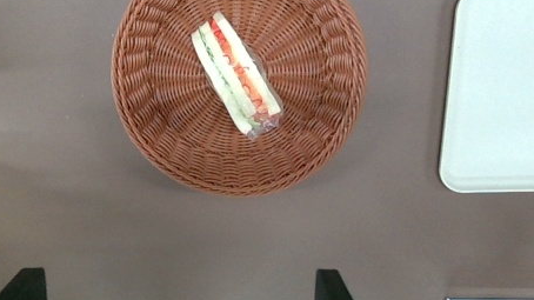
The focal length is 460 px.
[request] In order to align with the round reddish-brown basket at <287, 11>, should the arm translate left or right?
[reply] right
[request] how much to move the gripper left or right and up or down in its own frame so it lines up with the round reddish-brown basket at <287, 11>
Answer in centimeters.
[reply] right 10 centimeters; up 13 centimeters
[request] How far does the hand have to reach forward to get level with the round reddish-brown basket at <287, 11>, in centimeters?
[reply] about 40 centimeters
